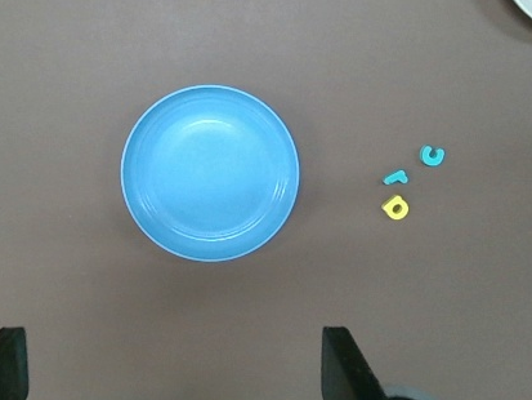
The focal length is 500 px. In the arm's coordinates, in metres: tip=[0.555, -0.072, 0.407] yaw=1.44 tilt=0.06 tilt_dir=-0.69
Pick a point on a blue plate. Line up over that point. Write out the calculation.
Blue plate: pixel (210, 156)
Spot straight below the gripper: (209, 154)
Error right in the picture ≈ 0.001 m
Error up in the picture ≈ -0.003 m
Picture right, in the arm's axes = (cos(yaw), sin(yaw)) = (cos(1.44), sin(1.44)) = (0.130, 0.991)
Picture up, in the arm's axes = (-sin(yaw), cos(yaw)) = (-0.991, 0.130)
Move = error right * picture right + error up * picture up = 0.001 * (0.130, 0.991) + (-0.003) * (-0.991, 0.130) = (0.003, 0.001) m
Goal = tip + move = (0.555, -0.072) + (0.003, 0.001) = (0.558, -0.071) m
Length of the move = sqrt(0.003^2 + 0.001^2) = 0.003 m
Lined up to begin with (within 0.02 m)? 0.003 < 0.02, so yes
